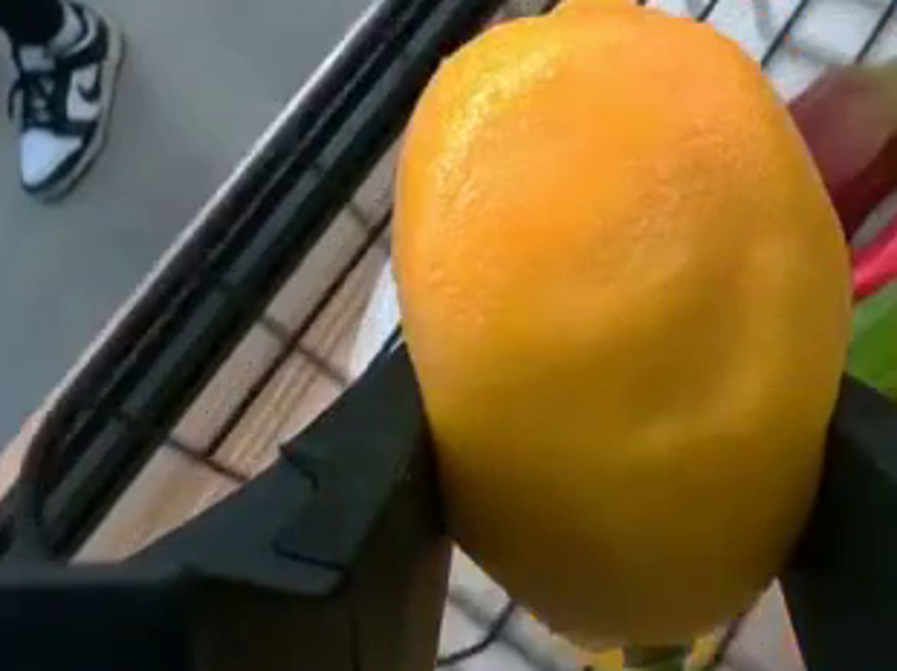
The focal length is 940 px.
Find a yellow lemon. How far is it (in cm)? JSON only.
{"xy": [617, 313], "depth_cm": 7.6}
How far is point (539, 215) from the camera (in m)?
0.078
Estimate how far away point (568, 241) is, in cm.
7.7
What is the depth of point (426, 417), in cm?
8.5
